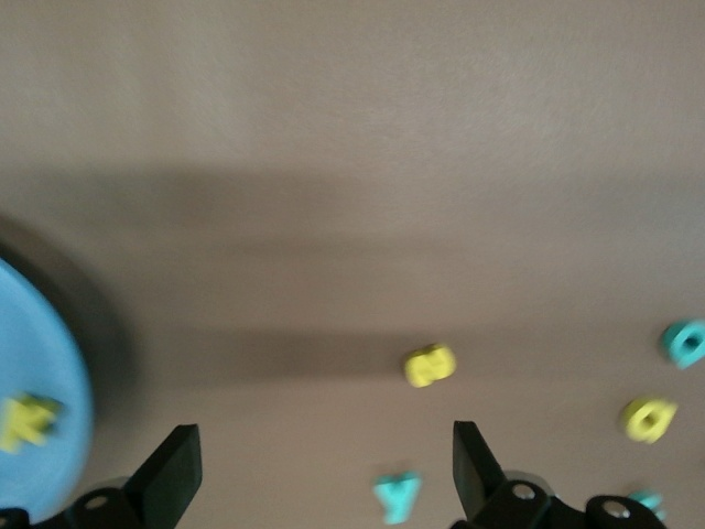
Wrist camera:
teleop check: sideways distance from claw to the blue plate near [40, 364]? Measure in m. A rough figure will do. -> 0.16 m to the left.
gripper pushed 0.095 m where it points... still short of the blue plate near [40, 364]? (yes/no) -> No.
